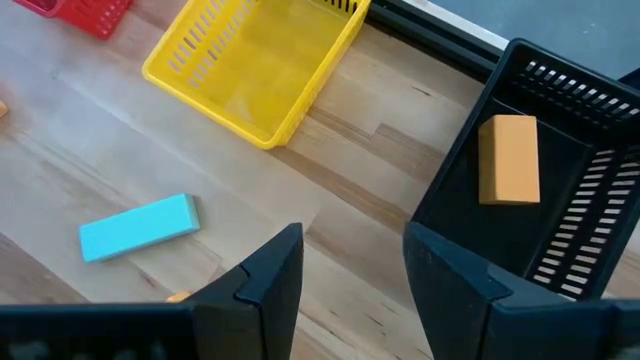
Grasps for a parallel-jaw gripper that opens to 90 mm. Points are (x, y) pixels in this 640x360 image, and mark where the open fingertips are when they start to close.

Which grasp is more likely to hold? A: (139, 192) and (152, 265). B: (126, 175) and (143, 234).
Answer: A

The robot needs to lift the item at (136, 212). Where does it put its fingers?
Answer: [[138, 197], [151, 260]]

